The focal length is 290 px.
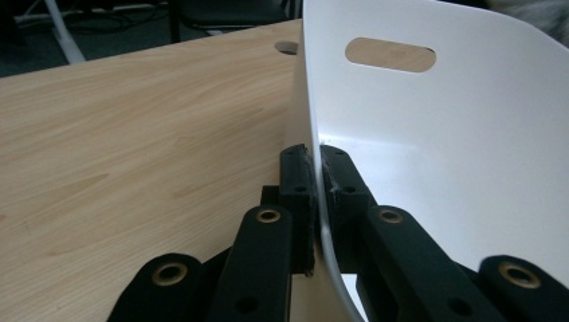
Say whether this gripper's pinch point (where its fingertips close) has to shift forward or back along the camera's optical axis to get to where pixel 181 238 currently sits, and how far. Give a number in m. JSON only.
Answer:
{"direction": "forward", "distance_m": 0.108}

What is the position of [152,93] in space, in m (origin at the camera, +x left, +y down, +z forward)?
(0.155, -0.080, 0.340)

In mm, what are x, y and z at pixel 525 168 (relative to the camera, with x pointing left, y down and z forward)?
(-186, 5, 223)

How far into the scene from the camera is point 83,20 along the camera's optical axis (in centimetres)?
167.2

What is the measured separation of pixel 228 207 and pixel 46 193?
14.5 centimetres

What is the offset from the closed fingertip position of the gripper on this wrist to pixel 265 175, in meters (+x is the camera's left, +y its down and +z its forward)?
(0.028, 0.005, 0.162)

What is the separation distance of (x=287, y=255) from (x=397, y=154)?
267mm

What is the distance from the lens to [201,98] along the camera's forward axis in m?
0.345

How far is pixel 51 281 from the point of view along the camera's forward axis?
18.9 centimetres

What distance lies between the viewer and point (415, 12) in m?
0.241

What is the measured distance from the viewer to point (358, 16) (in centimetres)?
24.2

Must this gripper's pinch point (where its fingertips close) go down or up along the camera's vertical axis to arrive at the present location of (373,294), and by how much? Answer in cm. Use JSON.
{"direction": "down", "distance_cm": 2.5}

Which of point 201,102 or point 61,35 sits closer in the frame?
point 201,102

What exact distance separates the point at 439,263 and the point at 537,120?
0.234 m

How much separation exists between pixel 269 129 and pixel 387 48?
1.070ft

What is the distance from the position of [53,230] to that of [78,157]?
7.4 centimetres

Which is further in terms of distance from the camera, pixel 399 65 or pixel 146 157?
pixel 399 65

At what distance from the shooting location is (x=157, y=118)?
1.020 ft

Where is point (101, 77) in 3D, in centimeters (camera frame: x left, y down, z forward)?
(22.0, -10.1, 34.7)

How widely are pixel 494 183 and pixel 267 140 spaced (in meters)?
0.209

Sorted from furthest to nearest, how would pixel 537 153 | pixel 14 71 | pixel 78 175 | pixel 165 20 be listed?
pixel 165 20, pixel 14 71, pixel 78 175, pixel 537 153

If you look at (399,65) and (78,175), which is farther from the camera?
(399,65)

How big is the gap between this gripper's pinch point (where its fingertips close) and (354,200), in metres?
0.038

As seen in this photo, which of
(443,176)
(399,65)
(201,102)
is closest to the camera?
(443,176)

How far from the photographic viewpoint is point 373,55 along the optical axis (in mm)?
495

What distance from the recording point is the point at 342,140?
30.6 centimetres

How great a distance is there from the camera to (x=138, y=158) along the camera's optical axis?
269 millimetres
